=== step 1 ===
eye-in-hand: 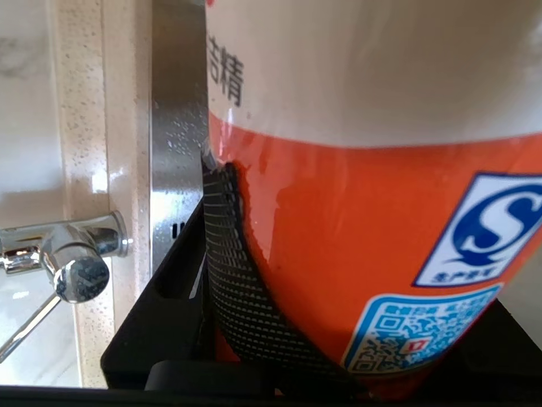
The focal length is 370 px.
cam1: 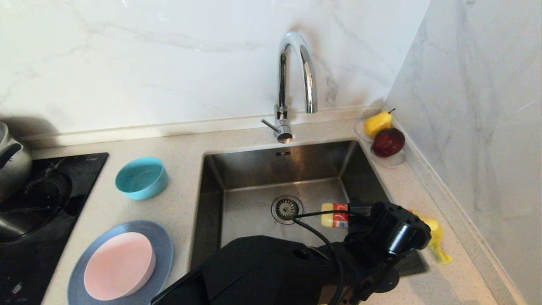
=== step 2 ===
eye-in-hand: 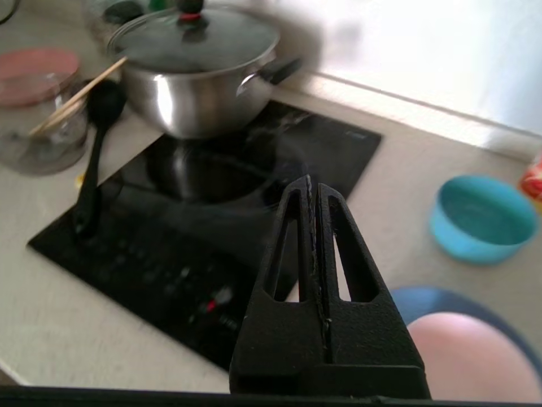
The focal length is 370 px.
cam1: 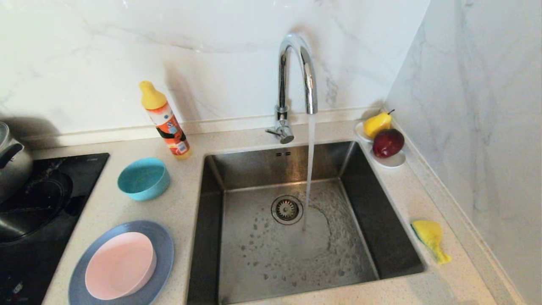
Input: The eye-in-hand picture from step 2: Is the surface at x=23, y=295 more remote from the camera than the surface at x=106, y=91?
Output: No.
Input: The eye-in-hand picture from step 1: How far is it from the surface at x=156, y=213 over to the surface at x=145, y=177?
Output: 40 mm.
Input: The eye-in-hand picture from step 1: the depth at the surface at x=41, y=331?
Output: 440 mm.
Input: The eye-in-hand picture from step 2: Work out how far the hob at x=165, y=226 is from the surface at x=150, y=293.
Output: 95 mm.
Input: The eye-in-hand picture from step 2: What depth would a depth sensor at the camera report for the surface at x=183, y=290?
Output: 399 mm.
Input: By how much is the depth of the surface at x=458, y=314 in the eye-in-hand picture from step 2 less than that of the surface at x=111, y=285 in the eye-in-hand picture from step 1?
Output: 136 mm.
